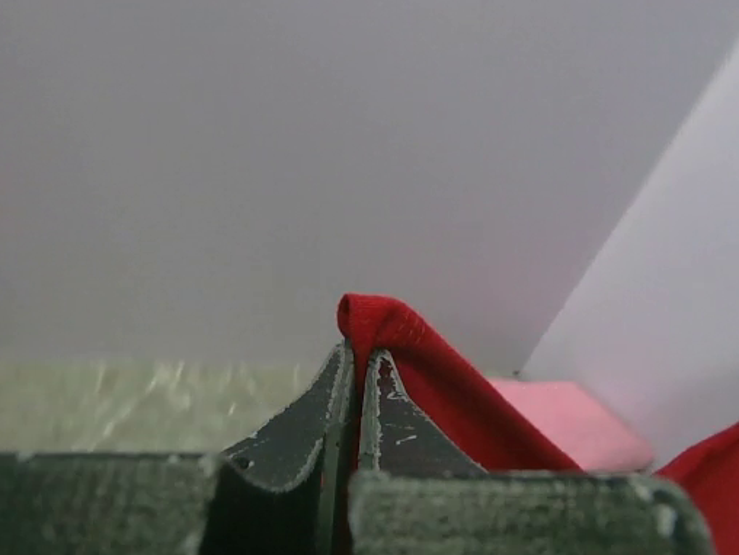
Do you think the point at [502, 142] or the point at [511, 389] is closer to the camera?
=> That would be the point at [502, 142].
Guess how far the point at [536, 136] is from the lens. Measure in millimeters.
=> 832 mm, roughly.
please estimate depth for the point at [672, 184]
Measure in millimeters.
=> The camera is 936 mm from the point at [672, 184].
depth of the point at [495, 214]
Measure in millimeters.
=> The depth is 894 mm.
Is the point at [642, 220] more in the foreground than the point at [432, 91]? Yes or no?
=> no
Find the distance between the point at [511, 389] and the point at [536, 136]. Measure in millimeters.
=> Best guess: 412 mm.
